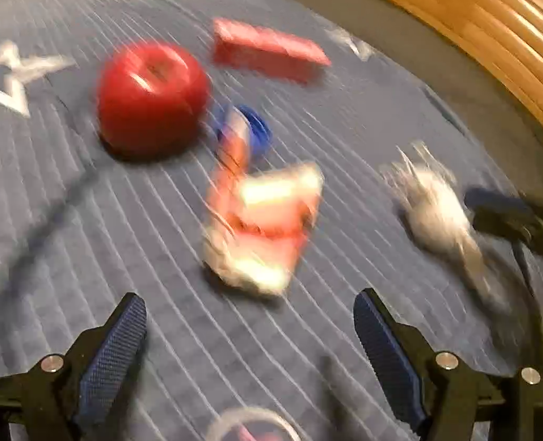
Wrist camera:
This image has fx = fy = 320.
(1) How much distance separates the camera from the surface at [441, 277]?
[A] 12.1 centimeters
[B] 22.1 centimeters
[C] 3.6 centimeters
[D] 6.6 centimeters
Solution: B
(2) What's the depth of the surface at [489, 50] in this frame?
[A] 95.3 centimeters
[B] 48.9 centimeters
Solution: A
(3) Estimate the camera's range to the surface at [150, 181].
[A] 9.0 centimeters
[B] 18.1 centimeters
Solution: B
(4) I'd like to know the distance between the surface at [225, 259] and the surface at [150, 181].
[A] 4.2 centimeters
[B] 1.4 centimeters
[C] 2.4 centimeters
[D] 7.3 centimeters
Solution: D
